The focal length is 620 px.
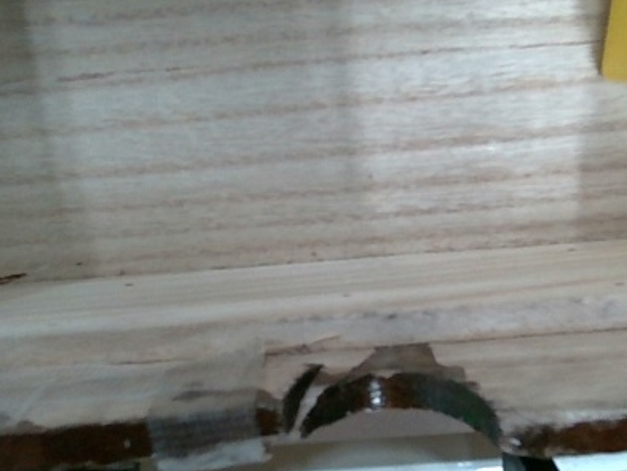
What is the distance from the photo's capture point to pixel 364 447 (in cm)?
18.9

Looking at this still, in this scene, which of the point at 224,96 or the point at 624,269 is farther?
the point at 224,96

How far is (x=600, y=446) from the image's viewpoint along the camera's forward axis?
8.9 centimetres

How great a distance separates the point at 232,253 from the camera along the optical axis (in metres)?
0.179

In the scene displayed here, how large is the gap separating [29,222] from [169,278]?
44 mm

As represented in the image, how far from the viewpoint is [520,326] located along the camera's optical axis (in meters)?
0.119

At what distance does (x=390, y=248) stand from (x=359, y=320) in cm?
5.4

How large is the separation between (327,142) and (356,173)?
12 millimetres

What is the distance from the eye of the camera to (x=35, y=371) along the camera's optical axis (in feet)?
0.391

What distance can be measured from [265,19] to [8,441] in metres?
0.115

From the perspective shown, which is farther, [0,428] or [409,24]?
[409,24]

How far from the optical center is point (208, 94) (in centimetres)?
16.9

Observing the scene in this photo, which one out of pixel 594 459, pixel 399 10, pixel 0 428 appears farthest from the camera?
pixel 594 459

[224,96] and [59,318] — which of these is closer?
[59,318]

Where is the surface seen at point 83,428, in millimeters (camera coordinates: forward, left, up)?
(96, 34, -29)

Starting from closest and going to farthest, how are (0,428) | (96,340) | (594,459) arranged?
(0,428) → (96,340) → (594,459)

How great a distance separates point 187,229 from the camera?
7.02 inches

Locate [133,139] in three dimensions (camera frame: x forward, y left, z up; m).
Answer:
(0.173, 0.049, 0.026)

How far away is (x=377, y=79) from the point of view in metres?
0.165

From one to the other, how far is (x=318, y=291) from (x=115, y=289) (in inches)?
2.25

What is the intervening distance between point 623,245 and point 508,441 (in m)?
0.101

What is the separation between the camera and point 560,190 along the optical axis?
0.555ft

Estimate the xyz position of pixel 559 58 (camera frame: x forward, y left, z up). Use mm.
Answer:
(161, -66, 48)
